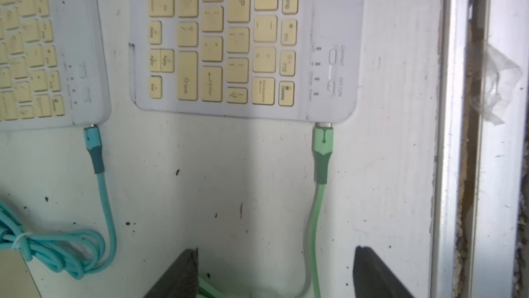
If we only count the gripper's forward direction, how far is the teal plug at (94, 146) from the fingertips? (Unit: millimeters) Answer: 93 millimeters
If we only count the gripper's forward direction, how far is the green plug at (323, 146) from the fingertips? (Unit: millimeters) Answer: 64 millimeters
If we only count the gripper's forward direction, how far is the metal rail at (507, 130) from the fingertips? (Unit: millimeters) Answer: 55 millimeters
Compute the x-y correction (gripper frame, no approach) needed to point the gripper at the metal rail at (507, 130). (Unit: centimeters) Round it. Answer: 12 centimeters to the right and 2 centimeters up
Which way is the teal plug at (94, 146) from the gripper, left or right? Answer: left
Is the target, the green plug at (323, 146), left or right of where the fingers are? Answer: right
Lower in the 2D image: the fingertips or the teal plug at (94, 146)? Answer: the fingertips
